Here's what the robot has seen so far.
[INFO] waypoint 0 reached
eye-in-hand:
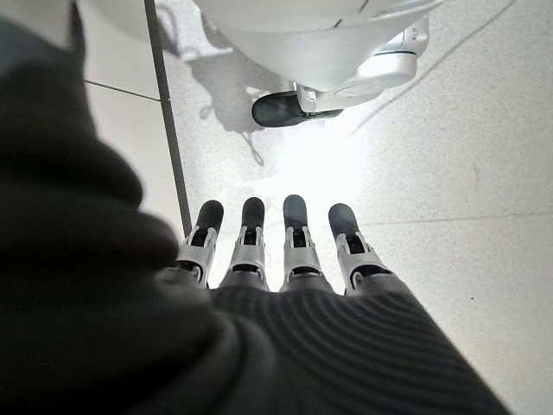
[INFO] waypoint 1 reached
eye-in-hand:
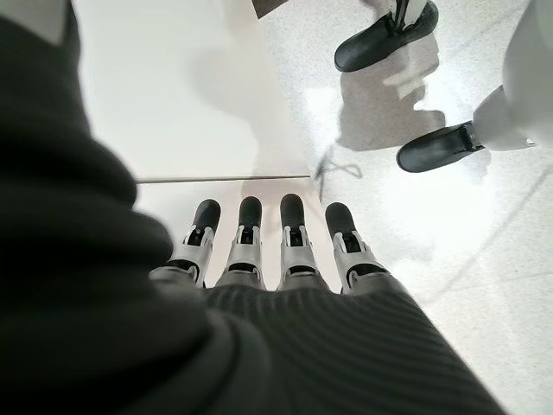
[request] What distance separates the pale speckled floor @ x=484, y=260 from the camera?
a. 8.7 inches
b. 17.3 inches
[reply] b
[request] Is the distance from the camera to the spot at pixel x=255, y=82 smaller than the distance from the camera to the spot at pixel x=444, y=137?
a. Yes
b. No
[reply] a
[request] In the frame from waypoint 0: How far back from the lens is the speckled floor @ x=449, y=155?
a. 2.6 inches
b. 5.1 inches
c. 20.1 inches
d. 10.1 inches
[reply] c
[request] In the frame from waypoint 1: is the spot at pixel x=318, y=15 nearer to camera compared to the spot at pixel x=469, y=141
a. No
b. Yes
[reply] a
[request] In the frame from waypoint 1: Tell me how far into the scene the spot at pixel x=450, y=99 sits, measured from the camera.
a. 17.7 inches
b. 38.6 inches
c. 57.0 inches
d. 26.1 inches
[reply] a
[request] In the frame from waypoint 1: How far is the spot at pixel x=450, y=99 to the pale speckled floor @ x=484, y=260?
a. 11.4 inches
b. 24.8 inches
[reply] a
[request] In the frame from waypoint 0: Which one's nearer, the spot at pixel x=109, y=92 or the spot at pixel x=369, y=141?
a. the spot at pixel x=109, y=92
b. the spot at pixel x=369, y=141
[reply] a
